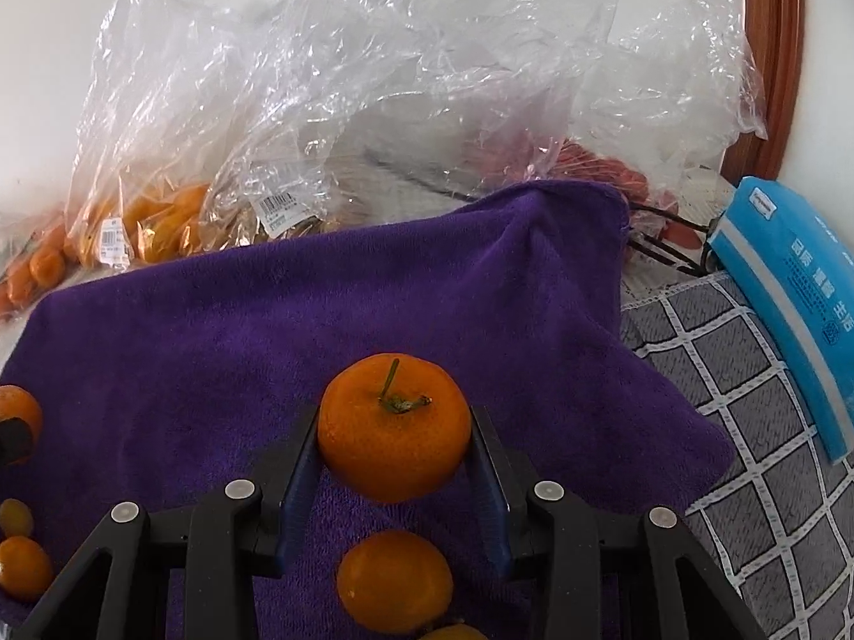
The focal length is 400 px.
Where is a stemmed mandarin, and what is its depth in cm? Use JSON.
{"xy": [394, 427], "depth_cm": 9.6}
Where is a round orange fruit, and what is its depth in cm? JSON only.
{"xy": [395, 580], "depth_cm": 8.9}
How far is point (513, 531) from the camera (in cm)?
6.7
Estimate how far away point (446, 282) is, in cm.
19.1
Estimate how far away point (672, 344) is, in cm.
16.0
